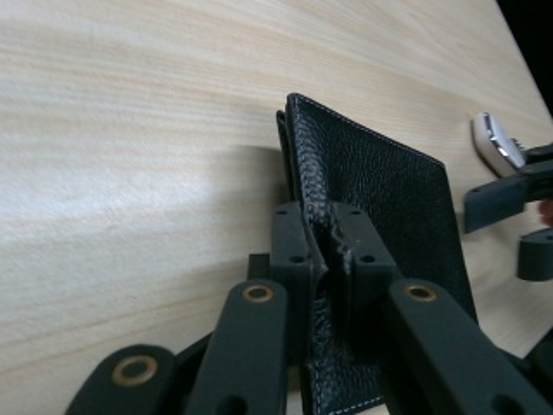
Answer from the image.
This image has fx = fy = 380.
estimated depth of the wallet located at column 386, row 184 (centimeters) = 15
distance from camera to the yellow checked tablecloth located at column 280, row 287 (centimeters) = not in frame
